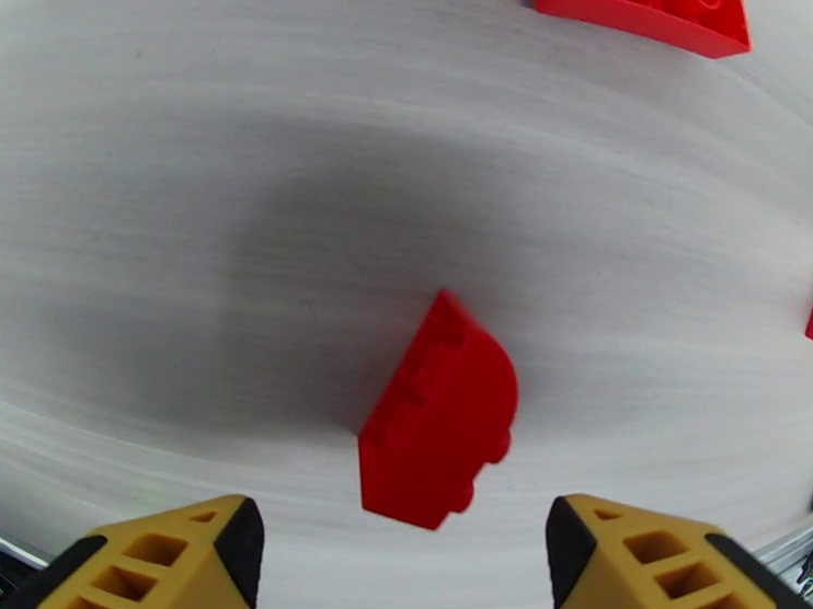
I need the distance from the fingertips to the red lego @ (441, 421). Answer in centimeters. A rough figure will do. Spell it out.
Three centimetres

